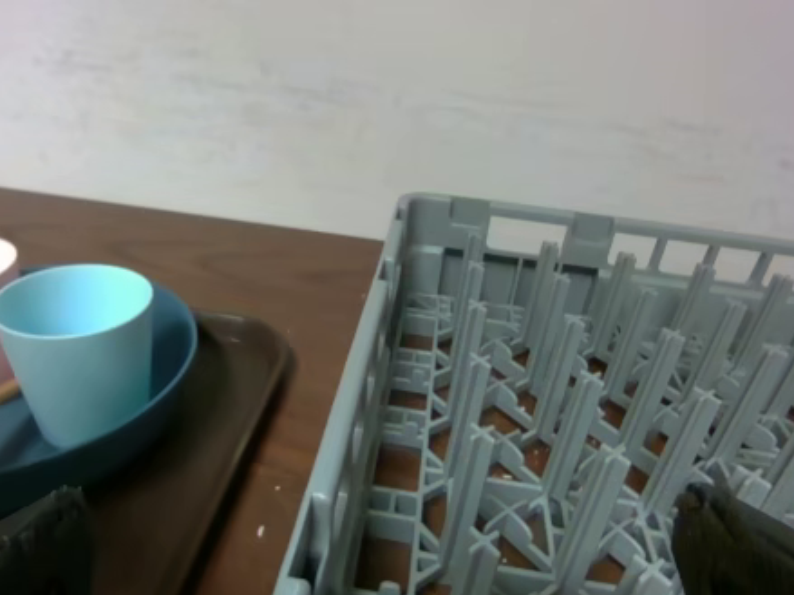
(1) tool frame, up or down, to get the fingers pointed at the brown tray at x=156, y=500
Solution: Down.
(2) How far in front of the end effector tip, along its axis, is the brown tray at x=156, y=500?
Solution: 165mm.
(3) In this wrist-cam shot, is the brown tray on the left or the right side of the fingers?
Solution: Left.
